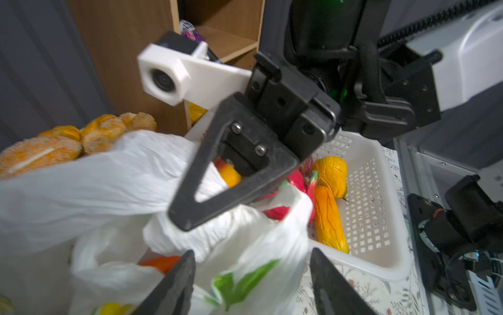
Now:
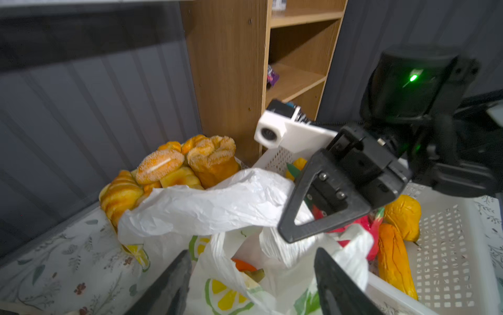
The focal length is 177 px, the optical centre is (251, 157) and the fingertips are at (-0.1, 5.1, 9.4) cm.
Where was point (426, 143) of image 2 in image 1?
[353, 82]
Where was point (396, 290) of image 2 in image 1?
[333, 250]
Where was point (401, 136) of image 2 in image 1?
[329, 81]
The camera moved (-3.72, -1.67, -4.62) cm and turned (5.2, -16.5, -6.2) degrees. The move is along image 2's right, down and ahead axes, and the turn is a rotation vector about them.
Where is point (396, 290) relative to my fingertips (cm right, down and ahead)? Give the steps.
Match in image 1: (333, 250)
Lens distortion: small, but non-square pixels can throw off triangulation
Depth ≈ 21.2 cm
Right of the camera ≈ 17.4 cm
Down from the camera ≈ 15.0 cm
Offset = (right, down, depth) - fingertips = (17.4, 15.0, 21.2) - (-0.1, 5.1, 9.4) = (17.5, 9.9, 11.8) cm
Would closing now pinch that exact spot? no
